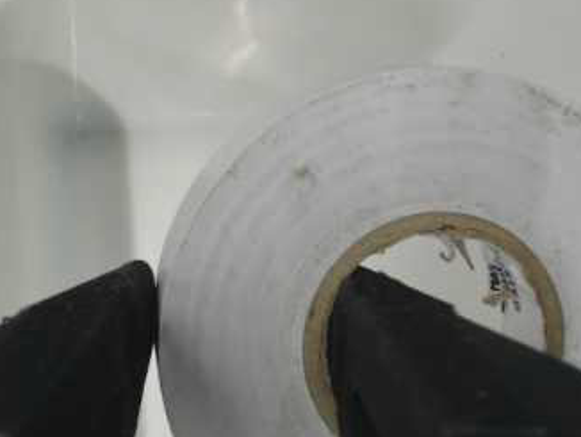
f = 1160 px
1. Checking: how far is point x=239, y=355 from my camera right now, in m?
0.156m
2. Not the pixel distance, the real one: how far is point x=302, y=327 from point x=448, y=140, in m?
0.032m
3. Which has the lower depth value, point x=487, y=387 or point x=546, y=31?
point x=487, y=387
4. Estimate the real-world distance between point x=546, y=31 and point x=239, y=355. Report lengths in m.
0.113m
